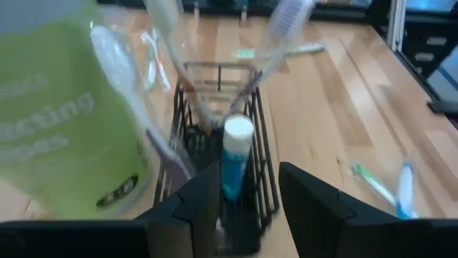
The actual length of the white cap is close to thirty-one millimetres.
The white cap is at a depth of one hundred seventy-six millimetres.
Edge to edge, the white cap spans twenty-one millimetres.
